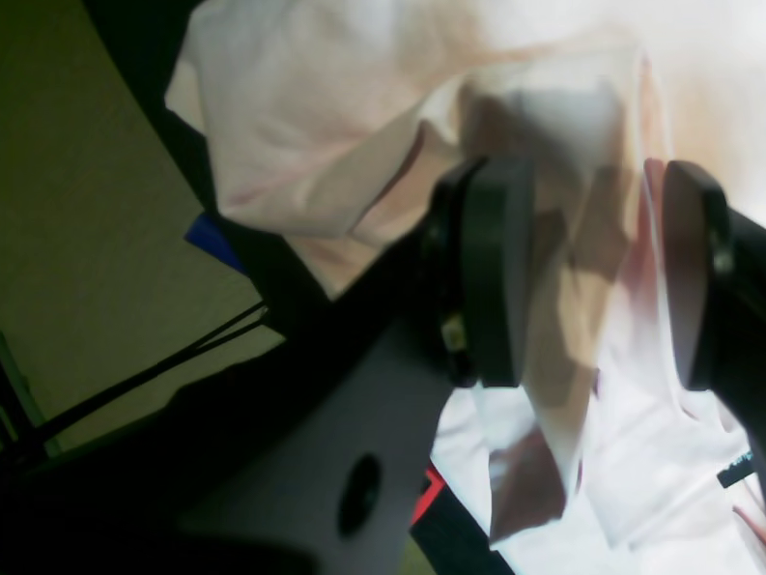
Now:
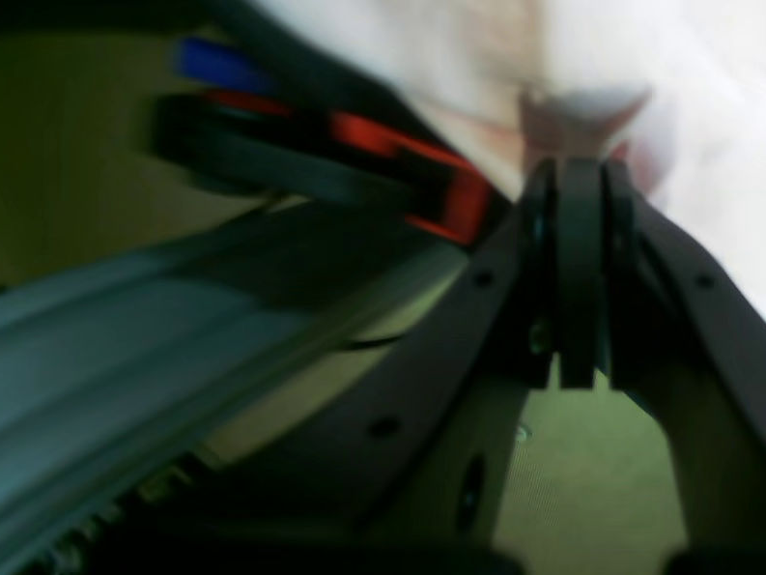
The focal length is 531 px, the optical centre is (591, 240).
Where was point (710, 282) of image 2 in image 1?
on the gripper
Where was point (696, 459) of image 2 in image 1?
on the gripper
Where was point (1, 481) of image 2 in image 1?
out of view
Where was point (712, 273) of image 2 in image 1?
on the gripper
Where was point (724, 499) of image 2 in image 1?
on the gripper
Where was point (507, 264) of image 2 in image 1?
on the gripper
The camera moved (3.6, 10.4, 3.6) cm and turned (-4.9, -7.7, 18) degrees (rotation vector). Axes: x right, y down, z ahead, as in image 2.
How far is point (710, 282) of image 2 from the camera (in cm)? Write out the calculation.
In image 1: it moves with the camera, so can't triangulate
Estimated depth ≈ 8.5 cm
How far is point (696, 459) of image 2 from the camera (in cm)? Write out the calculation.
In image 1: it moves with the camera, so can't triangulate
Estimated depth ≈ 7.7 cm
